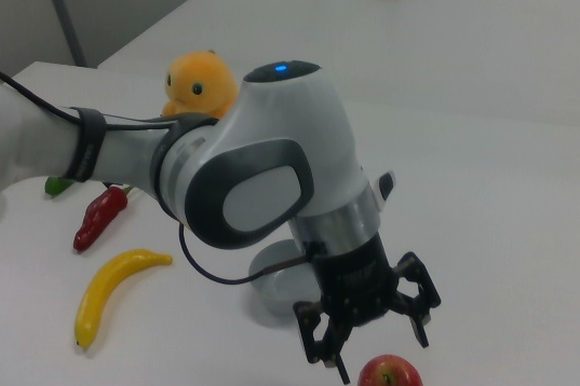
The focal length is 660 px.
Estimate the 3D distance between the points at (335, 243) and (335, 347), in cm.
14.0
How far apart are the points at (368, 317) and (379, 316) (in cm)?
1.3
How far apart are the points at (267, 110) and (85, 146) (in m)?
0.17
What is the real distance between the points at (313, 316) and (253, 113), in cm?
23.9
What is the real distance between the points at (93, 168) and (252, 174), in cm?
16.0
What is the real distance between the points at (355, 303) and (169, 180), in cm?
23.4
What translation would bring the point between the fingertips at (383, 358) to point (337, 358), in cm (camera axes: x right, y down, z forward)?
-5.2, -1.0, -2.9
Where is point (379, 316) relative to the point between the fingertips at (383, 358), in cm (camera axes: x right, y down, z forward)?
-0.8, -5.4, -2.9
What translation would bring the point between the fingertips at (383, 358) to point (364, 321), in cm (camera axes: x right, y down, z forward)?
-2.5, -5.0, -3.4
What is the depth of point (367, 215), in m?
0.61
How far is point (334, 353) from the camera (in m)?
0.67
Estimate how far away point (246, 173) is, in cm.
52.5
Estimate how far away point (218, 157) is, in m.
0.53
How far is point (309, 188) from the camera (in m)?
0.56
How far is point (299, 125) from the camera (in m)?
0.56
